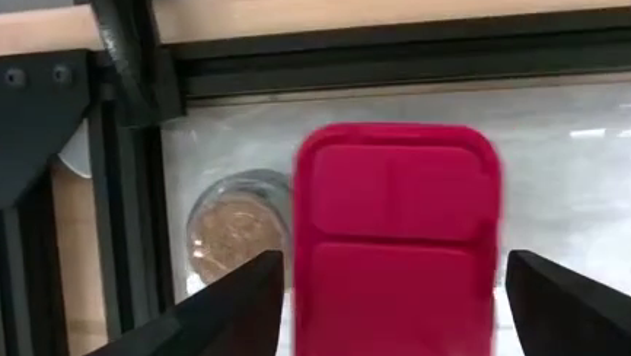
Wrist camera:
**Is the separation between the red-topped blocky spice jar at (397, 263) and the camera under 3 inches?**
no

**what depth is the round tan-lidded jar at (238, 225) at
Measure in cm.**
Depth: 14.0 centimeters.

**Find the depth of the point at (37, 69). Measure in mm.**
Its depth is about 191 millimeters.

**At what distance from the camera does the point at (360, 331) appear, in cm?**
It's 10.8 centimeters away.

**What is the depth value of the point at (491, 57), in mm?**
Its depth is about 160 millimeters.

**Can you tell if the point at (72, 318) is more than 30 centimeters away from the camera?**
no

